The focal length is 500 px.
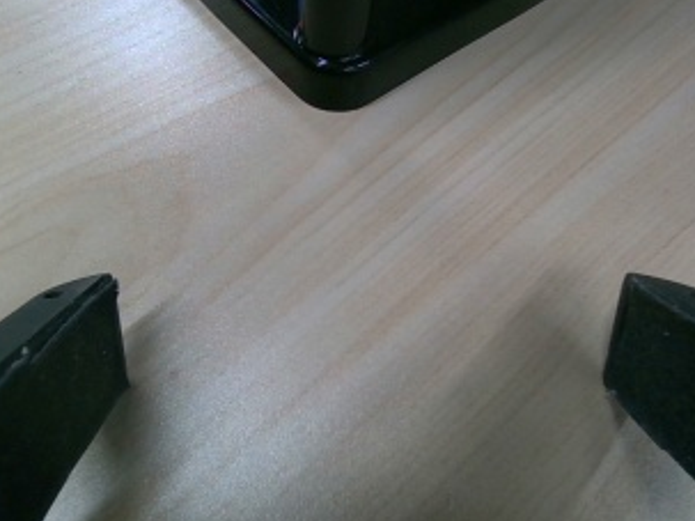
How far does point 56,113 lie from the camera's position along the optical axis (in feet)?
0.394

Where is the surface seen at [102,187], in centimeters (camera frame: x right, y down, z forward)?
(-5.7, -1.7, 11.1)

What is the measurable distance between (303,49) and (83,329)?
0.265 ft

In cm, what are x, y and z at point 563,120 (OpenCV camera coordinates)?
(5.4, -3.6, 13.0)

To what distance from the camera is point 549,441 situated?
0.310 feet

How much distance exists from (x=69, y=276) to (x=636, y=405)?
10.9cm

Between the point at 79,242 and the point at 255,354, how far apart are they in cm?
4.7

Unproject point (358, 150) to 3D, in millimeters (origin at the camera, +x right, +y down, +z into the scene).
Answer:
(3, -27, 121)

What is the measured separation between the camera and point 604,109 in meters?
0.132

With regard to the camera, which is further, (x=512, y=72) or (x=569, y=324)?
(x=512, y=72)

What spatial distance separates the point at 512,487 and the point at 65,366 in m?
0.077

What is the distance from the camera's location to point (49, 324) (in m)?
0.065

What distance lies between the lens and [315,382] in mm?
96

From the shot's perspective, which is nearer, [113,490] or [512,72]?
[113,490]

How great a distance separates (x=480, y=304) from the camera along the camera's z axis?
106mm

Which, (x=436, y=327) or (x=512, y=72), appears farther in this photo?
(x=512, y=72)

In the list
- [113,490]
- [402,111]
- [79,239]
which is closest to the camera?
[113,490]

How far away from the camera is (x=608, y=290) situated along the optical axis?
4.30 inches

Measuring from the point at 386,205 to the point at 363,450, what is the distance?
0.174 feet

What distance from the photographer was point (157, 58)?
0.426 ft

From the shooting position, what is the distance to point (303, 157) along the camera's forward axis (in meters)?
0.119

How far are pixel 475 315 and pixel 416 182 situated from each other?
0.034 m

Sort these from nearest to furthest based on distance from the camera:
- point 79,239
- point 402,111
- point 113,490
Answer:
point 113,490 → point 79,239 → point 402,111
